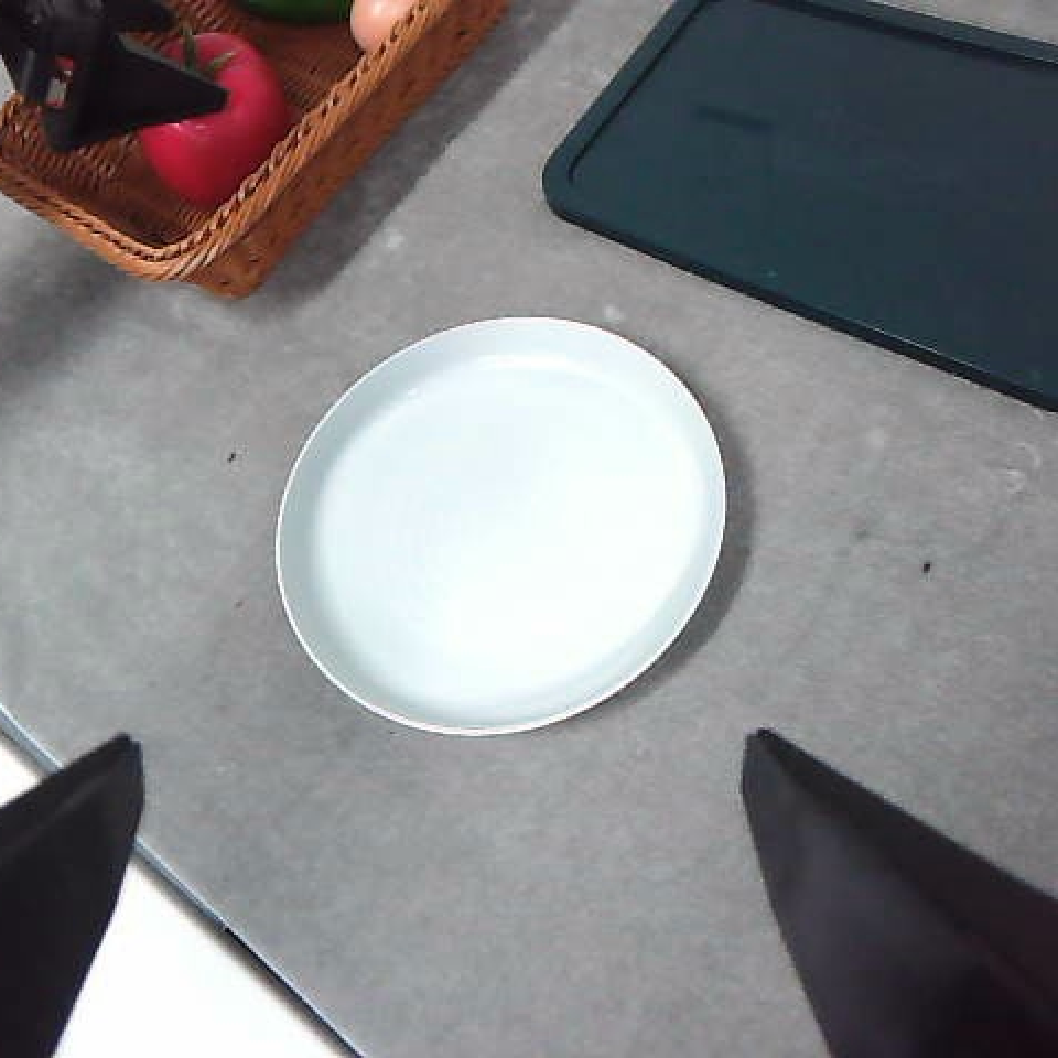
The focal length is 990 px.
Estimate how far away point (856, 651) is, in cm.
35.5
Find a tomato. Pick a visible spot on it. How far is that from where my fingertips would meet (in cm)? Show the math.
Where the fingertips would meet: at (450, 765), depth ≈ 12.3 cm
Tomato: at (214, 133), depth ≈ 47.5 cm
Forward = object depth − fingertip depth = 47.5 − 12.3 = 35.2 cm
Right of the fingertips ≈ -10.9 cm
Down from the fingertips ≈ -21.7 cm
Distance = √(forward² + right² + down²) = √(35.2² + (-10.9)² + (-21.7)²) = 42.8 cm
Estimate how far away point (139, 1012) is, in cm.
37.5
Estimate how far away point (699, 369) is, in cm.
42.0
